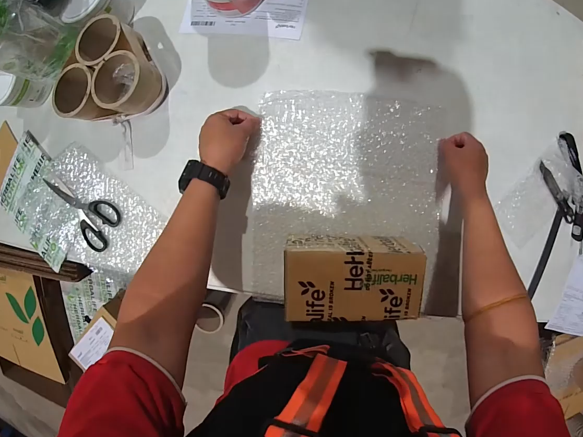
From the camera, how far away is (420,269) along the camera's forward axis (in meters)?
0.415

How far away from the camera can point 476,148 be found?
0.424 meters

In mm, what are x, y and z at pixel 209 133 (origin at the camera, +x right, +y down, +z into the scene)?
(-113, -117, 420)

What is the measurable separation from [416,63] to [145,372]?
0.572 metres

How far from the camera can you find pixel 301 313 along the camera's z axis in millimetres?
424

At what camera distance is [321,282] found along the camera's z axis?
41.6cm

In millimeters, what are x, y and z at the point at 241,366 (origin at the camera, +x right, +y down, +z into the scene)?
(-83, 232, 466)

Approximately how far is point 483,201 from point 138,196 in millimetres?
542

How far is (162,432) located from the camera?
20.0 centimetres

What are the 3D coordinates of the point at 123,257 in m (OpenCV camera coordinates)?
(-0.312, 0.064, 0.532)

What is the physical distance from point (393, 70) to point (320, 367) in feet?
1.502

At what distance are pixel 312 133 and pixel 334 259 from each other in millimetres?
202

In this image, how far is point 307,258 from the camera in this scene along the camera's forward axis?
0.412 m

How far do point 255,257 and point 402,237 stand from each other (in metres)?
0.246

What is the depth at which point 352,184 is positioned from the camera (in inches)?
19.48

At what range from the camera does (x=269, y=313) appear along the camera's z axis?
0.574 m

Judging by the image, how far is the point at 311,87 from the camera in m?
0.476
